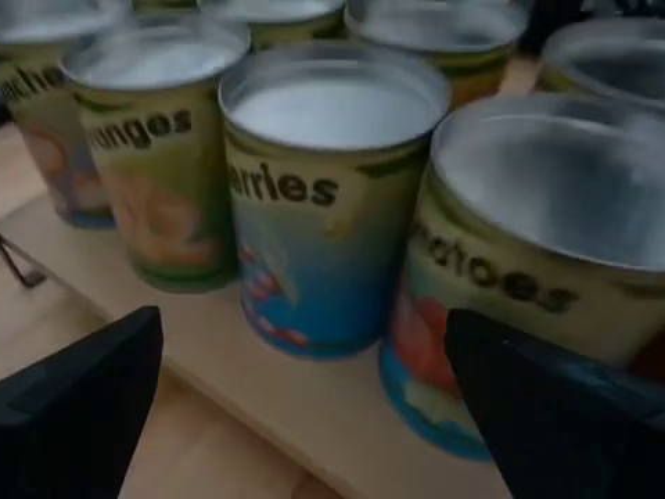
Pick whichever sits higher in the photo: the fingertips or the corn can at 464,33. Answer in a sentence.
In the photo, the corn can at 464,33 appears higher than the fingertips.
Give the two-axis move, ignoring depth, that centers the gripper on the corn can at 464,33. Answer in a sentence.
The end effector points straight at the corn can at 464,33 after shifting 2.6 inches right and 3.0 inches up.
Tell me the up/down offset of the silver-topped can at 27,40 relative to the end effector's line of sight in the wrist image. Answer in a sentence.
In the end effector frame, the vertical misalignment between the approach axis and the silver-topped can at 27,40 is 2.9 inches up.
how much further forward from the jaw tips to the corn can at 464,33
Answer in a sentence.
To be level with the corn can at 464,33, the gripper must still advance 3.9 inches.
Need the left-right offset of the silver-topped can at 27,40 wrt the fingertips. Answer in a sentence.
I need to move sideways to line up with the silver-topped can at 27,40, and the move is 4.0 inches left.
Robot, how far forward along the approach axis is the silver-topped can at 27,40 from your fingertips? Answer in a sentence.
In the gripper's forward direction, the gap from the tips to the silver-topped can at 27,40 measures 3.4 inches.
